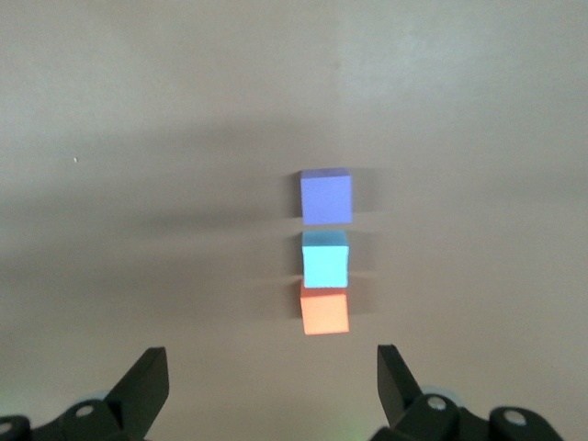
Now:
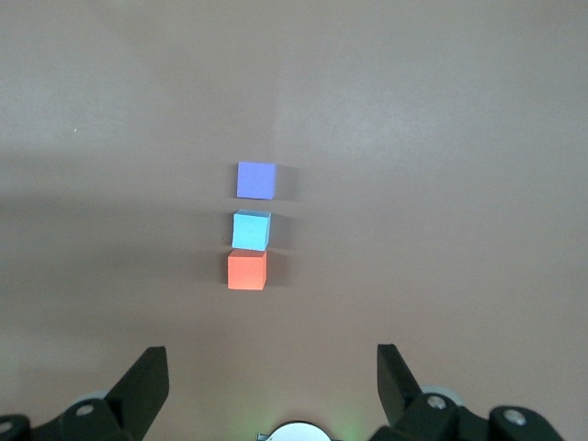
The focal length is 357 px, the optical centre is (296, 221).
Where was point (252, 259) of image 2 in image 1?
[330, 298]
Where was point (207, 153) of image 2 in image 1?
[251, 165]
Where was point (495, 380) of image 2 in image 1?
out of view
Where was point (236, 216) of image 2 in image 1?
[306, 248]
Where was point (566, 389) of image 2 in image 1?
out of view
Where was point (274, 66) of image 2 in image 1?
[329, 28]
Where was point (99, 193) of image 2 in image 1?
[123, 233]
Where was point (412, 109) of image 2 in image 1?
[539, 62]
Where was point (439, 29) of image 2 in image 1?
out of view
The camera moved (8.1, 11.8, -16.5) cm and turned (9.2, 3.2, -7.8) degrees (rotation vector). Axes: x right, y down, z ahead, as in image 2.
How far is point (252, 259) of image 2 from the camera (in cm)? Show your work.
In image 1: (330, 298)
Lens distortion: small
Corrected for the turn = (330, 298) rotated by (-9.2, -3.2, 7.8) degrees = (296, 363)
Disparity in y = 363 - 259 = 104 px
Pixels from centre = 363 - 221 = 142 px
Depth = (focal length · move down - pixels from centre · move ahead) / disparity = (357 · 11.8 - 142 · (-16.5)) / 104 = (4212.6 - (-2343)) / 104 = 6555.6 / 104 = 63.0 cm
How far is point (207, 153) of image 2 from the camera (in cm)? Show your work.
In image 1: (251, 165)
Lens distortion: small
Corrected for the turn = (251, 165) rotated by (-9.2, -3.2, 7.8) degrees = (235, 216)
Disparity in y = 216 - 153 = 63 px
Pixels from centre = 216 - 221 = -5 px
Depth = (focal length · move down - pixels from centre · move ahead) / disparity = (357 · 11.8 - (-5) · (-16.5)) / 63 = (4212.6 - 82.5) / 63 = 4130.1 / 63 = 65.6 cm
